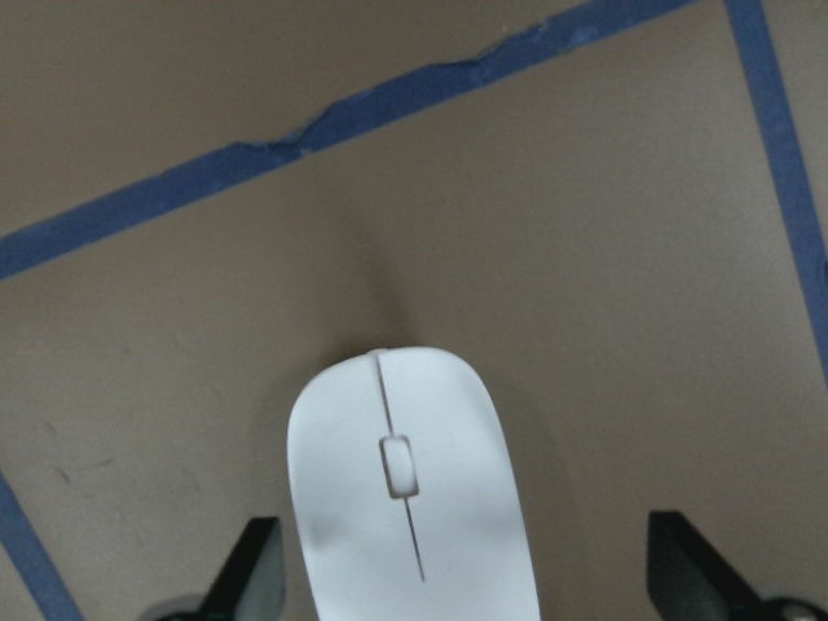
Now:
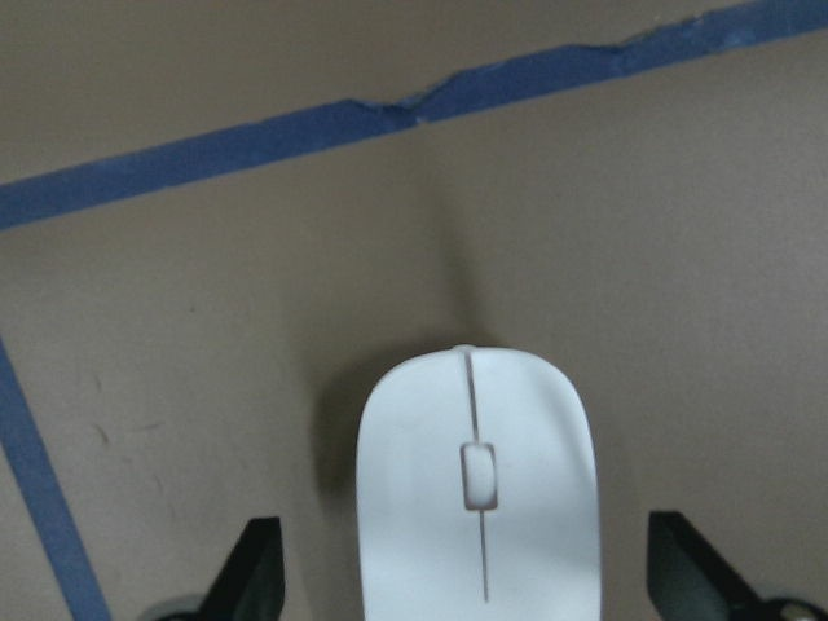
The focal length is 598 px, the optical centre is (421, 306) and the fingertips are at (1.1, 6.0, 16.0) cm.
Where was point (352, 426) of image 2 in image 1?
[283, 436]
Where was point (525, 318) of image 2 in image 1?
[433, 317]
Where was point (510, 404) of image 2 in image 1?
[419, 397]
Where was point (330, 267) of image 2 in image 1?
[246, 294]
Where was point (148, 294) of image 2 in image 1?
[84, 342]
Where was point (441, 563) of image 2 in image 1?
[377, 551]
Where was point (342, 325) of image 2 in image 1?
[265, 345]
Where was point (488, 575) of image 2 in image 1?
[421, 557]
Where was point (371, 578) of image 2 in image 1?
[316, 572]
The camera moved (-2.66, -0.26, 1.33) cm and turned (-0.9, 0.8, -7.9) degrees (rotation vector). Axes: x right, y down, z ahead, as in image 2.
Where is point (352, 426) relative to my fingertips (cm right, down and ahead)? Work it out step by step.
Same point in image 1: (283, 436)
Lens distortion: small
Corrected for the turn = (283, 436) rotated by (0.9, -0.8, 7.9) degrees = (259, 406)
Disparity in x = 259 - 352 = -93 px
Pixels from centre = 259 - 421 = -162 px
Depth = (focal length * move right - pixels from centre * move ahead) / disparity = (598 * (-2.66) - (-162) * 1.33) / (-93) = (-1590.68 - (-215.46)) / (-93) = -1375.22 / (-93) = 14.8 cm
Right of the camera = (x - centre x) * depth / focal length = (352 - 421) * 14.8 / 598 = -1.7 cm
Down from the camera = (y - centre y) * depth / focal length = (426 - 306) * 14.8 / 598 = 3.0 cm
Offset = (right, down, depth) - fingertips = (-1.7, 3.0, 14.8) - (1.1, 6.0, 16.0) = (-2.8, -3.0, -1.2) cm
Is that point where the fingertips would close? no
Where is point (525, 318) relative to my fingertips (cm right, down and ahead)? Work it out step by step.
Same point in image 1: (433, 317)
Lens distortion: small
Corrected for the turn = (433, 317) rotated by (0.9, -0.8, 7.9) degrees = (424, 309)
Disparity in x = 424 - 525 = -101 px
Pixels from centre = 424 - 421 = 3 px
Depth = (focal length * move right - pixels from centre * move ahead) / disparity = (598 * (-2.66) - 3 * 1.33) / (-101) = (-1590.68 - 3.99) / (-101) = -1594.67 / (-101) = 15.8 cm
Right of the camera = (x - centre x) * depth / focal length = (525 - 421) * 15.8 / 598 = 2.7 cm
Down from the camera = (y - centre y) * depth / focal length = (318 - 306) * 15.8 / 598 = 0.3 cm
Offset = (right, down, depth) - fingertips = (2.7, 0.3, 15.8) - (1.1, 6.0, 16.0) = (1.6, -5.7, -0.2) cm
Is that point where the fingertips would close? no
